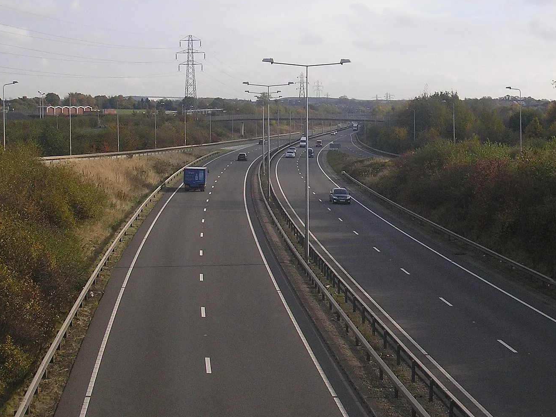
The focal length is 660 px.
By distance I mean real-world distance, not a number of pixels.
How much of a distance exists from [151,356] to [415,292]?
12.6 metres

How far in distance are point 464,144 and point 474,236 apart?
15.8 meters

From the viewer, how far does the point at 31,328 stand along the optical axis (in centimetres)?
2017

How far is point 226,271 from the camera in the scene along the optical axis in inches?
1208

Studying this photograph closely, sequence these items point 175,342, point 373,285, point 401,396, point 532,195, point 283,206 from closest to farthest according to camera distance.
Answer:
point 401,396 < point 175,342 < point 373,285 < point 532,195 < point 283,206

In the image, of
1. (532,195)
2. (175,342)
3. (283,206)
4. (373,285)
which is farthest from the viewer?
(283,206)

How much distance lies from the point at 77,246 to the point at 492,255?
67.5 ft

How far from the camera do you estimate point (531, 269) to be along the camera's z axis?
30.2 m

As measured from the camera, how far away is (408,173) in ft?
188

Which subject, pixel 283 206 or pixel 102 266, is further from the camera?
pixel 283 206

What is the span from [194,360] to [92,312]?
7042mm

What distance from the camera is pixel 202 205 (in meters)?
51.3

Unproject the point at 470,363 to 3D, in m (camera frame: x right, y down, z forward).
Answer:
(5.58, 4.48, 19.04)

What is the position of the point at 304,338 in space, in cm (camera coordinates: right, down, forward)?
(84, 404, 2076)

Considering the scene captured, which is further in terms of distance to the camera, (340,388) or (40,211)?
(40,211)

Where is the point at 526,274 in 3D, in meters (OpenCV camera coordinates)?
(11.29, 3.01, 29.55)

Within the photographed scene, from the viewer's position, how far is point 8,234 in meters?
24.9

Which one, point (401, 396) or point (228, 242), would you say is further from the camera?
point (228, 242)

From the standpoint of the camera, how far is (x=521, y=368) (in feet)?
60.6

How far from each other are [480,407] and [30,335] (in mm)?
12900

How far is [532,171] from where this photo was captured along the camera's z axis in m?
35.4

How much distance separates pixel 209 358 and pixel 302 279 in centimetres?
1096

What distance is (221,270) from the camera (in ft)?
101
